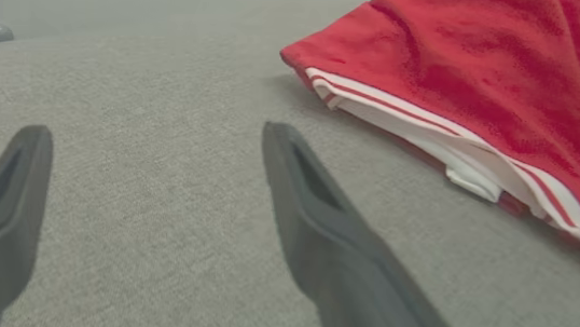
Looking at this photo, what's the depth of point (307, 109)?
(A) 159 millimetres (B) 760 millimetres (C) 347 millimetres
C
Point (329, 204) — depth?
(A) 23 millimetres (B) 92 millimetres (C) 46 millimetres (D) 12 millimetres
B
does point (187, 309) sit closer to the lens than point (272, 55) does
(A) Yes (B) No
A
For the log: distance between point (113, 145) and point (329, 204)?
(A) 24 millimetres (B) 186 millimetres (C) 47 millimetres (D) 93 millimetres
B
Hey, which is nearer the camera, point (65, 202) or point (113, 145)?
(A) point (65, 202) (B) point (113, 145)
A
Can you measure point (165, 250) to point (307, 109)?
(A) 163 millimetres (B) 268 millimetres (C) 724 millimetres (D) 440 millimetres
A
